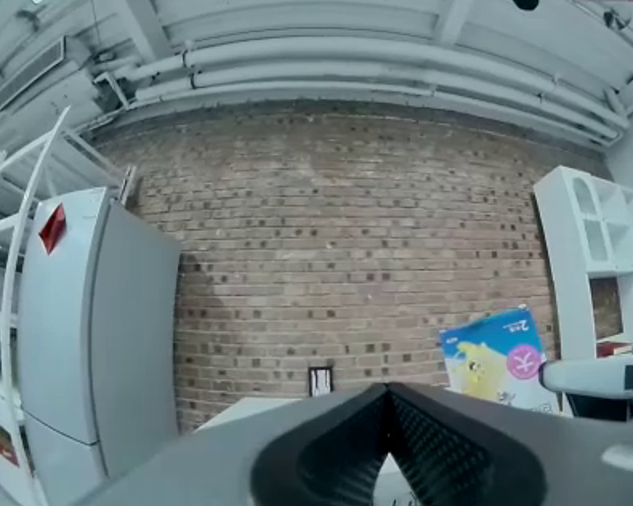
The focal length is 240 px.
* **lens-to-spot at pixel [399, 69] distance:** 1.2 metres.
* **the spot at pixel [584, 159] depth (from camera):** 1.2 metres.
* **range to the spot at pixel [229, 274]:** 1.2 metres.
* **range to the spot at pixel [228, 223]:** 1.3 metres.
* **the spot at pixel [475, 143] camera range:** 1.3 metres.
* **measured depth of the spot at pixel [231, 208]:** 1.3 metres.
